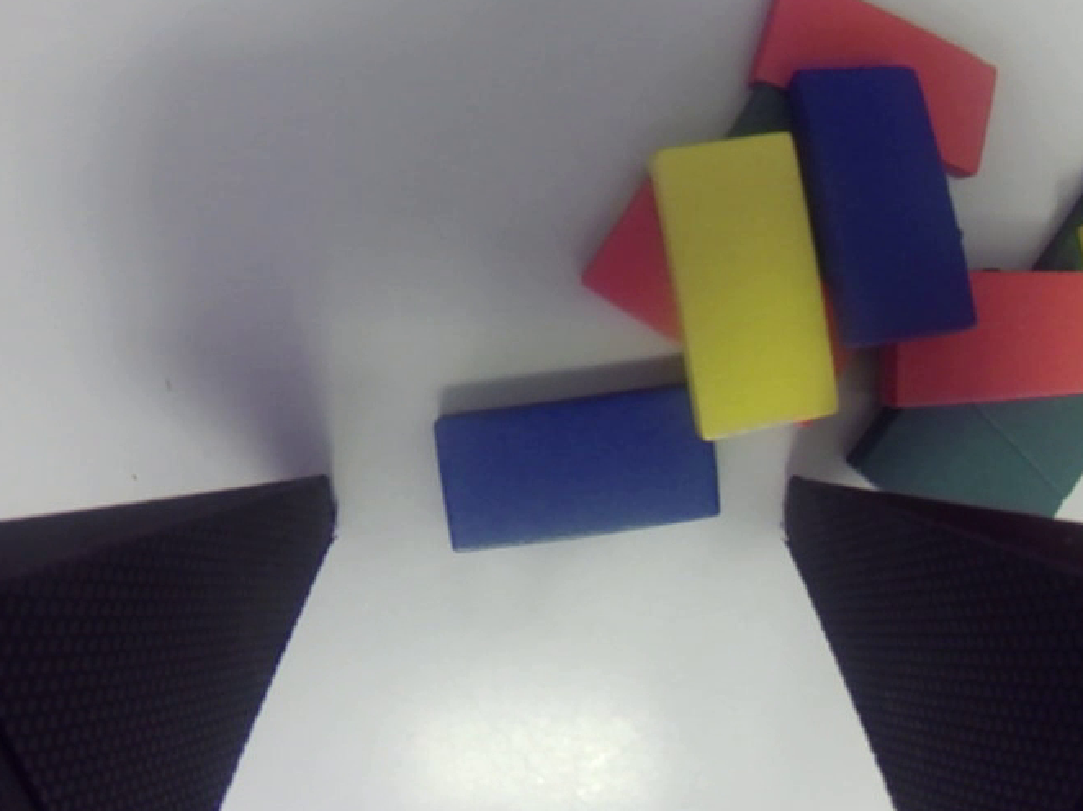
the blue domino brick near column 578, row 466 observed depth = 4 inches
Distance (the blue domino brick near column 578, row 466, the yellow brick near column 732, row 205) = 2 inches
